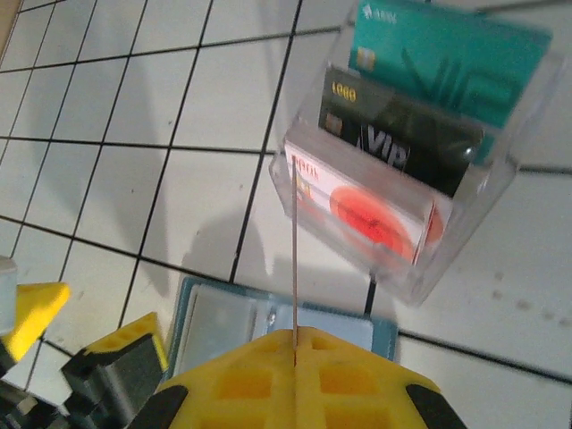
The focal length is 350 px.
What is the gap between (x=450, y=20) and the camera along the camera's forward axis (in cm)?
15.0

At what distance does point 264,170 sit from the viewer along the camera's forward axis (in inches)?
10.38

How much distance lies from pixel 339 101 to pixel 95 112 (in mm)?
310

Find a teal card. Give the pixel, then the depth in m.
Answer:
[447, 53], 0.155 m

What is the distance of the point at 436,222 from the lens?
0.158 m

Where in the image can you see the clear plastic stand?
[483, 192]

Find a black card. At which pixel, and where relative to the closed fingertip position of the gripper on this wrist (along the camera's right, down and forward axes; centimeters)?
(403,147), offset (5.5, -6.9, 7.9)

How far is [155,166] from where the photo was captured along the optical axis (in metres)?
0.318

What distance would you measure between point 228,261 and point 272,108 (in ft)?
0.397

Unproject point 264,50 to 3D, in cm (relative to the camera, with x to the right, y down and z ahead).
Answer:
(-1.7, -13.8, 28.9)

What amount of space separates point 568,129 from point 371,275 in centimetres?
12.8

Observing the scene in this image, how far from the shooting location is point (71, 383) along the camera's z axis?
194 millimetres

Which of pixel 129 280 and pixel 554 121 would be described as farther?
pixel 129 280

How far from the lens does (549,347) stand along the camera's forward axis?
0.166 meters

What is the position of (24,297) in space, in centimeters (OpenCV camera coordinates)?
(-19.9, 6.0, 26.6)

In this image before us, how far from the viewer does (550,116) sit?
0.186m

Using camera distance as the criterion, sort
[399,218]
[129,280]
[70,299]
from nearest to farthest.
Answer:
[399,218], [129,280], [70,299]

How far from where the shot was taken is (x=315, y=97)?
256 mm

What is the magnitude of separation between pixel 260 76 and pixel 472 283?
215 mm

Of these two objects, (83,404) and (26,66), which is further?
(26,66)

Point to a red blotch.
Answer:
(357,210)

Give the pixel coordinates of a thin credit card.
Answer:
[294,250]
